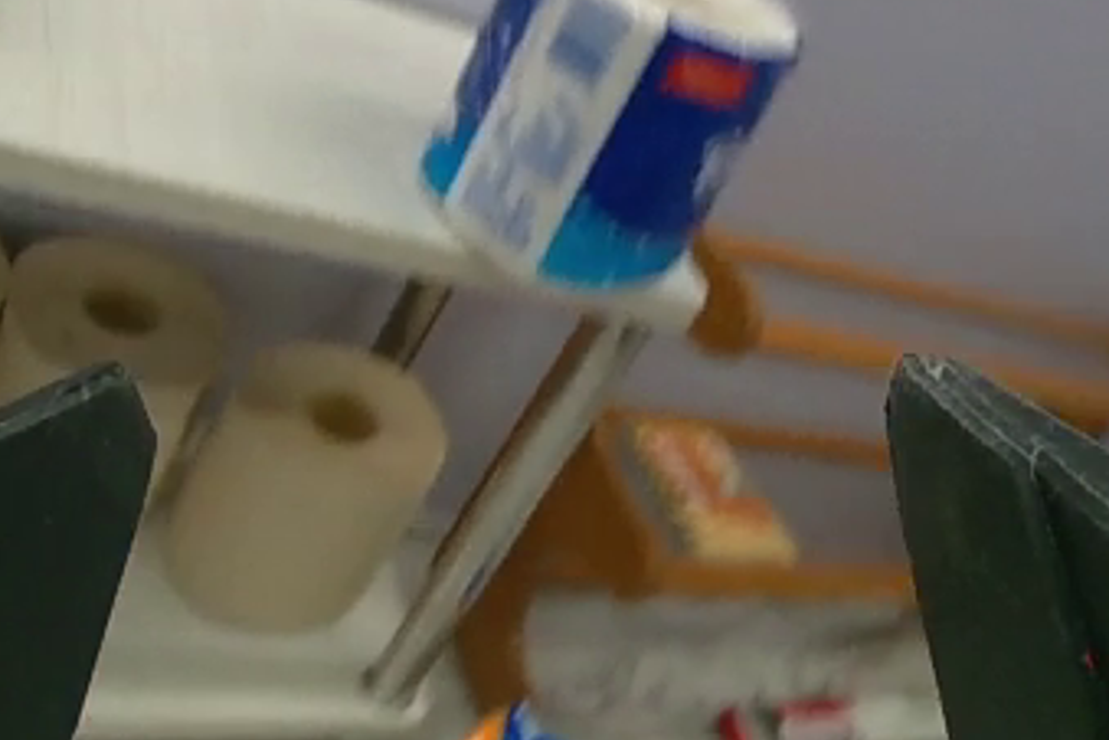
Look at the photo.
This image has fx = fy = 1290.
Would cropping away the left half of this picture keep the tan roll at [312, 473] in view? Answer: no
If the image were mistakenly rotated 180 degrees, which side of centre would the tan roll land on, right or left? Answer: right
